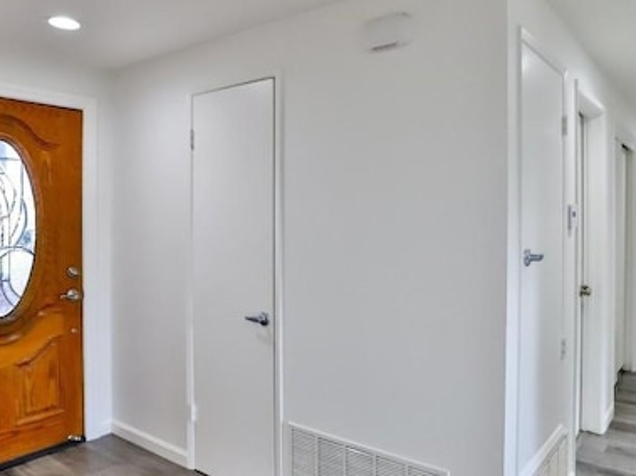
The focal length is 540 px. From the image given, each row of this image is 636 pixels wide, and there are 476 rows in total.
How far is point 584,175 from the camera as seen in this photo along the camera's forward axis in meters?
3.47

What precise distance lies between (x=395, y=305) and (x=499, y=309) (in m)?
0.43

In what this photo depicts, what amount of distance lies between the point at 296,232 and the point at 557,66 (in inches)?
56.3

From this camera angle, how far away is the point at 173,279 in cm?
322

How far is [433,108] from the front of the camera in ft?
6.76

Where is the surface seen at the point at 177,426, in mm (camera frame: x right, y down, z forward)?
(-819, 1103, 3241)

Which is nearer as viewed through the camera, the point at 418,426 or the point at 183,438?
the point at 418,426

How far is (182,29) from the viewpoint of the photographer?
2775 mm

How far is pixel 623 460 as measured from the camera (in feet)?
10.4

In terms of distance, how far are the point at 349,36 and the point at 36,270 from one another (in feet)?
7.58

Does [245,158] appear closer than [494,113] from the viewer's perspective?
No

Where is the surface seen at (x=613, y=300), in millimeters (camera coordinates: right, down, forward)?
(2089, 443, 3759)

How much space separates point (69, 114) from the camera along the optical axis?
3449 millimetres

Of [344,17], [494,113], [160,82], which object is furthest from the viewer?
[160,82]

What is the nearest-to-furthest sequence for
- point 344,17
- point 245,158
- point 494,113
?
1. point 494,113
2. point 344,17
3. point 245,158

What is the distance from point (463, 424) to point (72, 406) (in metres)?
2.59

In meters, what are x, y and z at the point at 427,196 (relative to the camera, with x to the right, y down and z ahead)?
(0.43, -0.16, 2.09)

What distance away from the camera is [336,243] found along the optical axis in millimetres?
2399

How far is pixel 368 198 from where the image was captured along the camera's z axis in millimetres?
2274

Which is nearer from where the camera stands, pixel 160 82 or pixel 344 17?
pixel 344 17

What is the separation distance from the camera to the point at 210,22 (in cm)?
267

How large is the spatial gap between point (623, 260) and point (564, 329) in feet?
8.03

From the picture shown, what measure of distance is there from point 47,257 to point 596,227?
11.4ft
